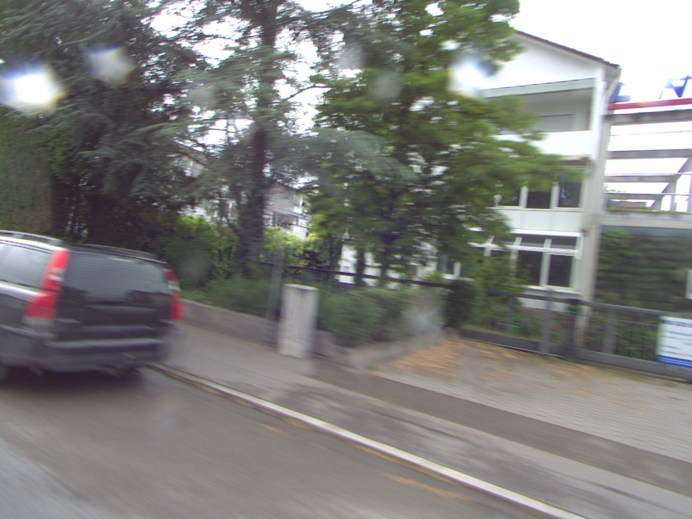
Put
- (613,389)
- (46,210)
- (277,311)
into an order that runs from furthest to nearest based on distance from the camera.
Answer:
(46,210) → (613,389) → (277,311)

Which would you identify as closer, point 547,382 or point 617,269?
point 547,382

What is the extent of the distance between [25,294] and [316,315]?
3.98 metres

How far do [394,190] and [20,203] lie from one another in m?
9.93

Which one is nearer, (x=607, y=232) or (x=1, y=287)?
(x=1, y=287)

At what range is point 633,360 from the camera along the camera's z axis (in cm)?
1138

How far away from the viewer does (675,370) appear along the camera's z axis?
9.50m

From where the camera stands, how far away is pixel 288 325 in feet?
21.9

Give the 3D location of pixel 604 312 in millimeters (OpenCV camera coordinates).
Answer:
(6915, 1378, 11756)

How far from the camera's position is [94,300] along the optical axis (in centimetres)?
400

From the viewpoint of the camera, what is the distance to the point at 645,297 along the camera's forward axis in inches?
447

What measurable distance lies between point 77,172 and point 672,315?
1373cm

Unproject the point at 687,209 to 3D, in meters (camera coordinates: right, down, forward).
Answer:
(10.49, -1.49, 13.70)

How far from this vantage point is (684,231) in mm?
11132

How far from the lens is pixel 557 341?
37.9 ft

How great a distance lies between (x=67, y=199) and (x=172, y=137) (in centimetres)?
725

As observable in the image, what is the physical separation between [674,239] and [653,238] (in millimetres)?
423

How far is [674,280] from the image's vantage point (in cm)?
1109

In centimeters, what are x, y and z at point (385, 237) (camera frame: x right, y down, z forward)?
(98, -52, 1079)

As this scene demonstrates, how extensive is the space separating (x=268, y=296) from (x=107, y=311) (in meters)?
3.37

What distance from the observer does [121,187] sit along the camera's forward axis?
11.5 meters

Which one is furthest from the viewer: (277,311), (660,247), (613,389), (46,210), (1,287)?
(660,247)

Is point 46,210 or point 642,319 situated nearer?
point 46,210
